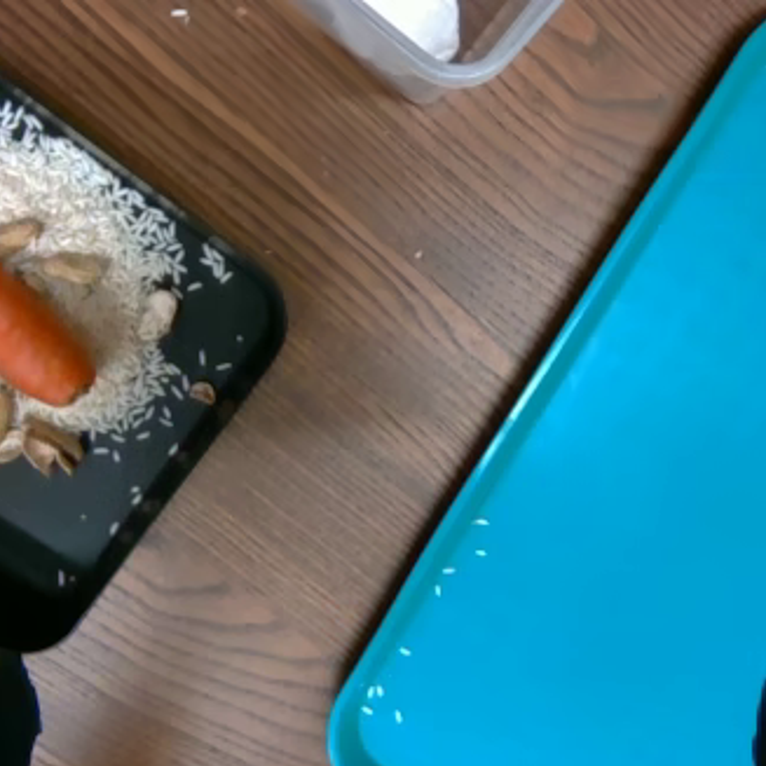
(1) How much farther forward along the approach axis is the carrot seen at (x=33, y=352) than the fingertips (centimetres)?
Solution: The carrot seen at (x=33, y=352): 19.1 centimetres.
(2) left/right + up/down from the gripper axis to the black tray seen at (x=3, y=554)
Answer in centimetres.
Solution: The gripper should go 17.2 centimetres left and 12.3 centimetres down.
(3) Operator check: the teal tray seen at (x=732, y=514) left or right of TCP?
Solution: That's right.
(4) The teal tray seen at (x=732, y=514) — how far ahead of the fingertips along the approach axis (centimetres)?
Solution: Something like 22.8 centimetres.
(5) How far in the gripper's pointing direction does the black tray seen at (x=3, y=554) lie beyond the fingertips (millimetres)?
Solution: Still 199 millimetres.
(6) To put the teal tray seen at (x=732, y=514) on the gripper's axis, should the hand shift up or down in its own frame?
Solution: In the tool frame, pointing straight at the teal tray seen at (x=732, y=514) requires the gripper to move down.
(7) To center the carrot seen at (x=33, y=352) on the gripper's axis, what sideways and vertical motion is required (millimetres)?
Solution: The alignment correction needed for the carrot seen at (x=33, y=352) in the gripper's frame is 134 millimetres left and 27 millimetres down.
